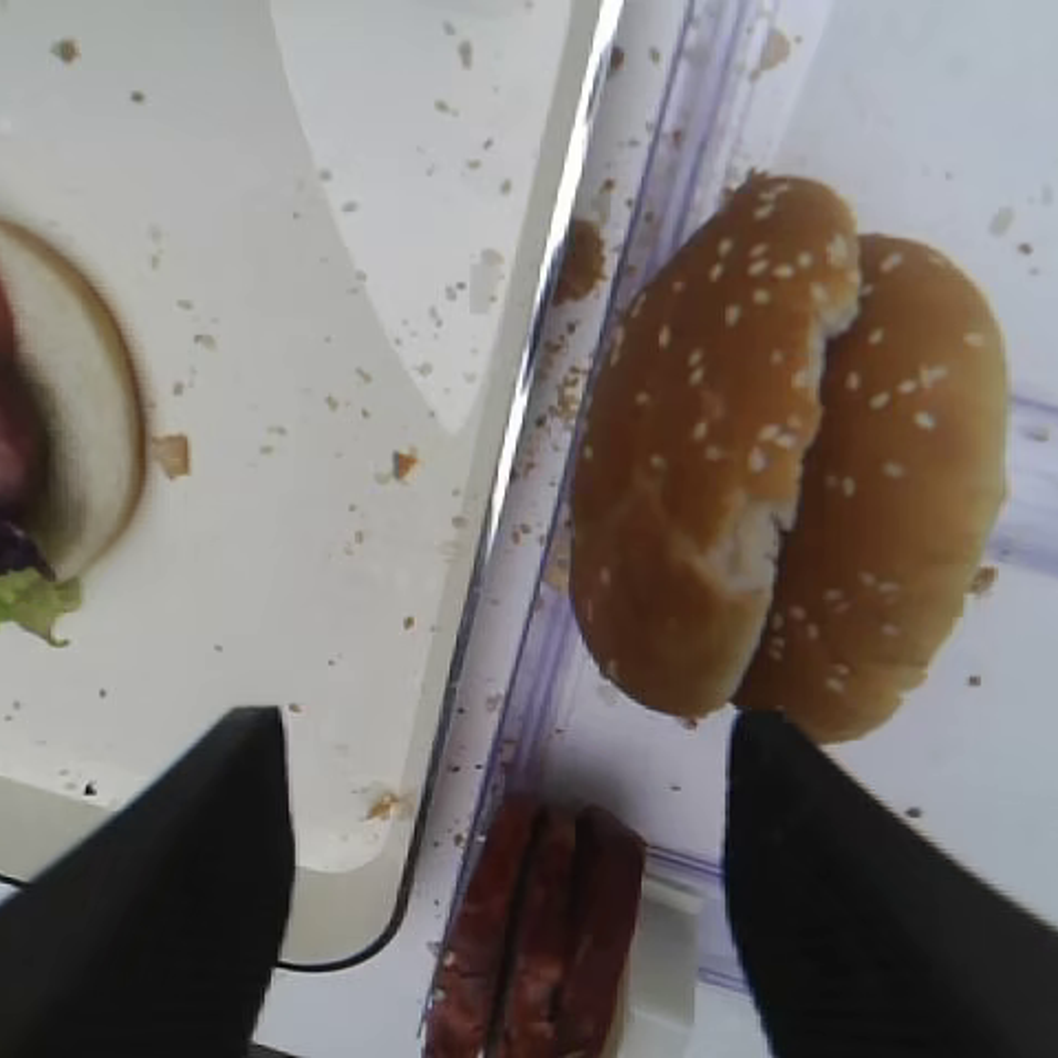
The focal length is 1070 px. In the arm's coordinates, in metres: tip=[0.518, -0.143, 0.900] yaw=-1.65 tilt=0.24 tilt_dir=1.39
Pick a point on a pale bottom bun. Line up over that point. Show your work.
Pale bottom bun: at (71, 351)
Going straight down, the gripper lands at: (585, 593)
Gap right in the picture ≈ -0.123 m
Gap up in the picture ≈ 0.018 m
Picture right, in the arm's axes = (cos(yaw), sin(yaw)) = (cos(-1.65), sin(-1.65)) = (-0.079, -0.997)
Picture up, in the arm's axes = (-sin(yaw), cos(yaw)) = (0.997, -0.079)
Move = gap right × picture right + gap up × picture up = -0.123 × (-0.079, -0.997) + 0.018 × (0.997, -0.079) = (0.028, 0.121) m
Goal = tip + move = (0.518, -0.143) + (0.028, 0.121) = (0.546, -0.022) m
Distance to move = √(0.028² + 0.121²) = 0.124 m
Lined up before moving (within 0.02 m)? 0.124 ≥ 0.02, so no
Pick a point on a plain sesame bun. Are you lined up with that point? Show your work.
Plain sesame bun: at (704, 408)
Going straight down, the gripper lands at: (585, 593)
Gap right in the picture ≈ 0.016 m
Gap up in the picture ≈ 0.033 m
Picture right, in the arm's axes = (cos(yaw), sin(yaw)) = (cos(-1.65), sin(-1.65)) = (-0.079, -0.997)
Picture up, in the arm's axes = (-sin(yaw), cos(yaw)) = (0.997, -0.079)
Move = gap right × picture right + gap up × picture up = 0.016 × (-0.079, -0.997) + 0.033 × (0.997, -0.079) = (0.032, -0.019) m
Goal = tip + move = (0.518, -0.143) + (0.032, -0.019) = (0.550, -0.162) m
Distance to move = √(0.032² + (-0.019)²) = 0.037 m
Lined up (within 0.02 m)? 0.037 ≥ 0.02, so no
